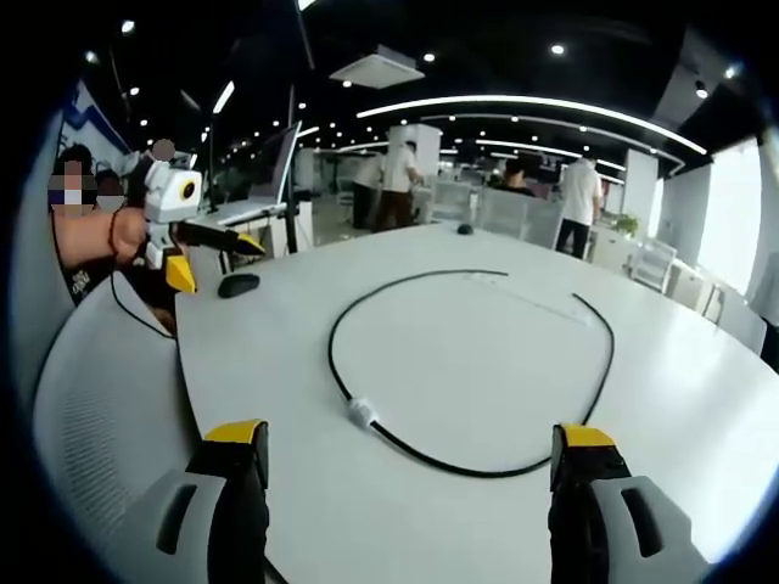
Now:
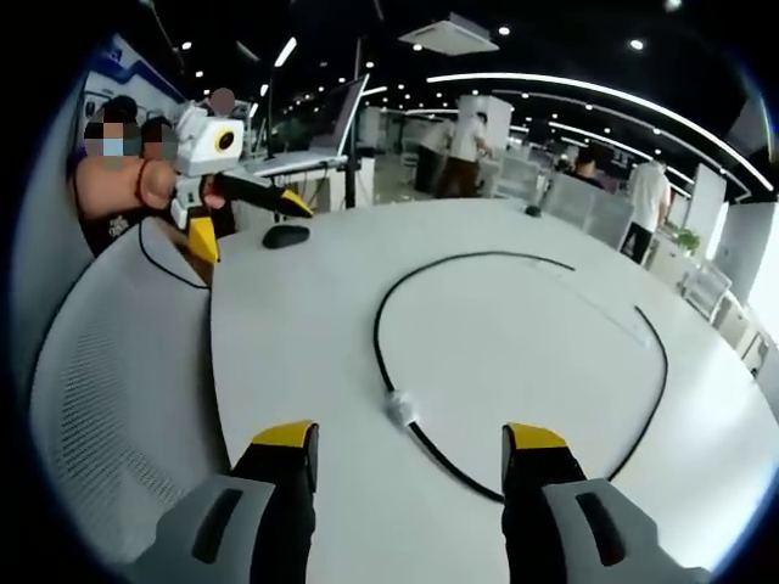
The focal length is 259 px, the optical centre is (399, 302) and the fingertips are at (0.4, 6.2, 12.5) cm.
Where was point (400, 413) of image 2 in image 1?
[361, 415]
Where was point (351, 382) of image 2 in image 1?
[312, 398]
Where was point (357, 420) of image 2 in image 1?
[321, 427]
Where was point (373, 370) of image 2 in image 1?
[331, 385]
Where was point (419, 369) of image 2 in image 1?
[373, 380]
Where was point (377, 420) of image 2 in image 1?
[341, 425]
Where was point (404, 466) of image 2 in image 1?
[372, 459]
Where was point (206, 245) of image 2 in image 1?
[184, 277]
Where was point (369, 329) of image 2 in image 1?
[323, 353]
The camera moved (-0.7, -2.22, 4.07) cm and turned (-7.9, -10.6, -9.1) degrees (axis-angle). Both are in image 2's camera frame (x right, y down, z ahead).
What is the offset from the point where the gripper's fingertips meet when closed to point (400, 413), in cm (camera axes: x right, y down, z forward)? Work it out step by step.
Same point in image 1: (361, 415)
Lens distortion: small
Without the rotation = (361, 415) rotated by (7.9, 10.6, 9.1) degrees = (396, 370)
Shift in y = 370 - 413 = -43 px
Pixels from centre = 370 - 302 = 68 px
Depth = (focal length · move down - pixels from centre · move ahead) / shift = (259 · (-2.22) - 68 · 4.07) / (-43) = (-574.98 - 276.76) / (-43) = -851.74 / (-43) = 19.8 cm
Right of the camera ≈ 0.1 cm
Down from the camera ≈ 9.0 cm
From the fingertips = (right, down, depth) - fingertips = (0.1, 9.0, 19.8) - (0.4, 6.2, 12.5) = (-0.3, 2.8, 7.3) cm
Between the fingers? no
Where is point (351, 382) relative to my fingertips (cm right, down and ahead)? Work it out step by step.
Same point in image 1: (312, 398)
Lens distortion: too large to triangulate
Depth by eye ≈ 23.9 cm
Right of the camera ≈ -4.7 cm
Down from the camera ≈ 7.7 cm
From the fingertips = (right, down, depth) - fingertips = (-4.7, 7.7, 23.9) - (0.4, 6.2, 12.5) = (-5.1, 1.5, 11.4) cm
Between the fingers? no
